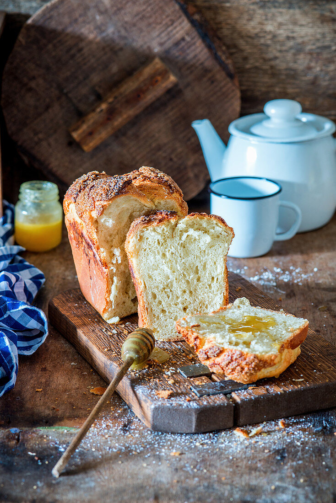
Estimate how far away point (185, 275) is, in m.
1.61
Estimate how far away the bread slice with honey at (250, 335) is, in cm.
154.2
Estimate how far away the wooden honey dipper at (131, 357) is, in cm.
153.7
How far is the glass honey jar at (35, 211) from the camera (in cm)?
182.4
